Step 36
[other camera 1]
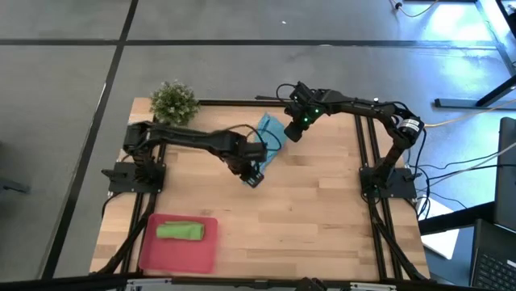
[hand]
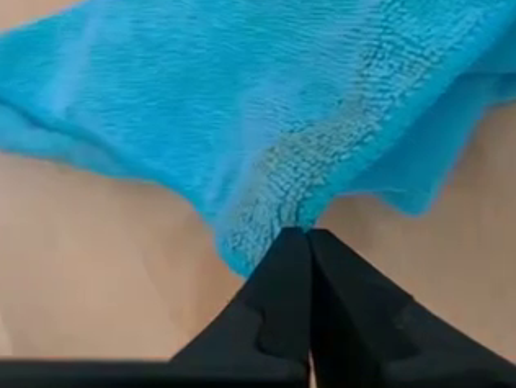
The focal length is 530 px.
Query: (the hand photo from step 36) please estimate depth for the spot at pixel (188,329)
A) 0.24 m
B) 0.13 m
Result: A
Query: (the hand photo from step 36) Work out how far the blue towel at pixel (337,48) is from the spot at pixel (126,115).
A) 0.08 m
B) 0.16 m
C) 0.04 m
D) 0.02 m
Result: A
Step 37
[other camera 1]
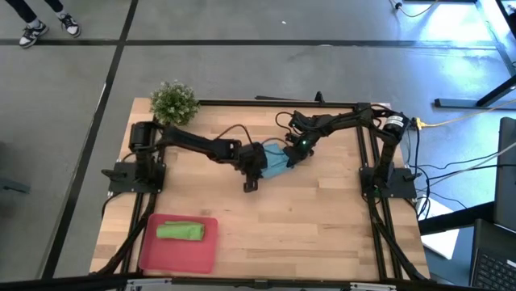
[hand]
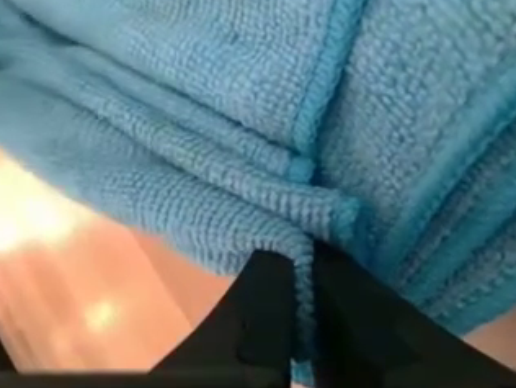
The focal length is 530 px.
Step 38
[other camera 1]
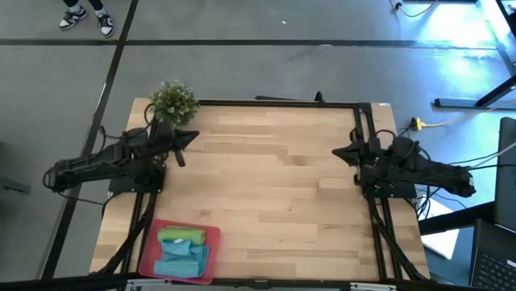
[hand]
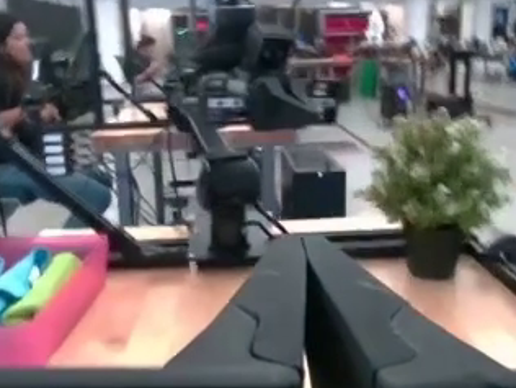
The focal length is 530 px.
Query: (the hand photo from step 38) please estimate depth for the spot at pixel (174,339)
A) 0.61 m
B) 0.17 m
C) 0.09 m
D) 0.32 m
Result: A
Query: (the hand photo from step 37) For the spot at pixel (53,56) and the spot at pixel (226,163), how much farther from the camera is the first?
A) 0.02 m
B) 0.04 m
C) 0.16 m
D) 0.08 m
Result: B
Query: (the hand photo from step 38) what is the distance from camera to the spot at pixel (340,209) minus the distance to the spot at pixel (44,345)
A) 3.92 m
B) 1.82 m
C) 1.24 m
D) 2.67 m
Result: B
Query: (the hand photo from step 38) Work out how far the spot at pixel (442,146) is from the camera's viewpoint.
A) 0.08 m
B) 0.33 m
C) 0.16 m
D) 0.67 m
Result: D
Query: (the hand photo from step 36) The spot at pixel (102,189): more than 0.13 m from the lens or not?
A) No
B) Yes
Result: B
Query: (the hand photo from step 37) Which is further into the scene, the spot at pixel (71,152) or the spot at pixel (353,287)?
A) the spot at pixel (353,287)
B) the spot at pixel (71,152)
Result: B
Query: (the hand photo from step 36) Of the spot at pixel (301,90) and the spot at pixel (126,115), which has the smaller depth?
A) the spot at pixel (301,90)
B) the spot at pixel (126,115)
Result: A
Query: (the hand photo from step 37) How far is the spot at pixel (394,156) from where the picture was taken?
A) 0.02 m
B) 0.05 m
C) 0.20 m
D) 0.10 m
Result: D
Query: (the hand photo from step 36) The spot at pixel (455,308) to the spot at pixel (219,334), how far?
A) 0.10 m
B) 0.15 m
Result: B
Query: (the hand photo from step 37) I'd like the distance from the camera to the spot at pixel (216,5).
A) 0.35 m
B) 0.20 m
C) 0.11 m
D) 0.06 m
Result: C
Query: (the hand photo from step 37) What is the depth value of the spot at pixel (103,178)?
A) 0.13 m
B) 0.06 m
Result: A
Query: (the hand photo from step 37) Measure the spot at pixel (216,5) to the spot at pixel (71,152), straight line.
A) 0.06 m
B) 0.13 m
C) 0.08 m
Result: A
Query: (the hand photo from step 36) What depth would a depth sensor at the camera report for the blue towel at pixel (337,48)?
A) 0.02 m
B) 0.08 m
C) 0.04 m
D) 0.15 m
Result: D
